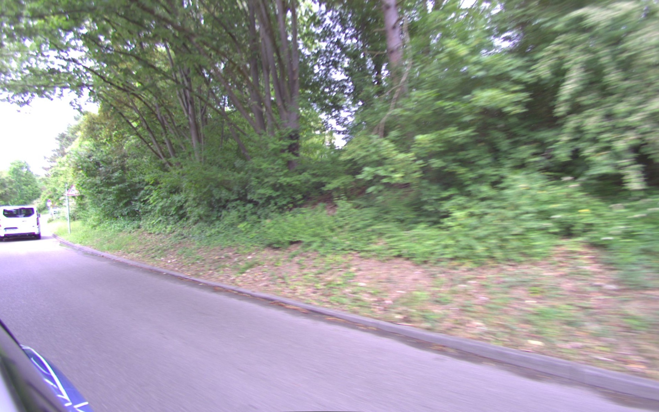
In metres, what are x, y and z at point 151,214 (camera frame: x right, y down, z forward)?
(-8.33, 0.47, 16.49)

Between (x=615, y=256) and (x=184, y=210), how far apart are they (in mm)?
13286

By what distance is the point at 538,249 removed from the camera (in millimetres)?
4770

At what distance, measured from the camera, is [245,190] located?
10.7m

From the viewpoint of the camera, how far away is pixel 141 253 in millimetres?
11376

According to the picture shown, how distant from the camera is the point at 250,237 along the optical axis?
8.90 m

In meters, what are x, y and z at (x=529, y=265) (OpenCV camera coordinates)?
(2.75, 0.79, 4.58)

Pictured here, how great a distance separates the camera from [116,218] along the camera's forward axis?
58.1 ft

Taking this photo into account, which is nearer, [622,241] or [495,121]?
[622,241]

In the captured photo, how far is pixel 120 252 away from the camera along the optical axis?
12398mm

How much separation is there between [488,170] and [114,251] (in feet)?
42.3

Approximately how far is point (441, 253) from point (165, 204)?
11.7 metres

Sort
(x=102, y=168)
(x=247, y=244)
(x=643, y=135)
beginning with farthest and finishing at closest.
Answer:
(x=102, y=168) > (x=247, y=244) > (x=643, y=135)

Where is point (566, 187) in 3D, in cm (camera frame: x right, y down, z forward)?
(339, -24, 480)

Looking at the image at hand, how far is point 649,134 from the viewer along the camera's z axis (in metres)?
4.07

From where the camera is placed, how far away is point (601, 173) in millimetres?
5346

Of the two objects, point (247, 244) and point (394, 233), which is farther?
point (247, 244)

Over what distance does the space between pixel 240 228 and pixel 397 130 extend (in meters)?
4.85

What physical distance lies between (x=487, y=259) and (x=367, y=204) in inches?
130

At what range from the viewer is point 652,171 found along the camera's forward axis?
15.9 feet

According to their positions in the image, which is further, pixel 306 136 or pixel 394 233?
pixel 306 136

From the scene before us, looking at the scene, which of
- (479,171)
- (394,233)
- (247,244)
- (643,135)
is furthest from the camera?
(247,244)

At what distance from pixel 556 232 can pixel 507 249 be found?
0.84 meters
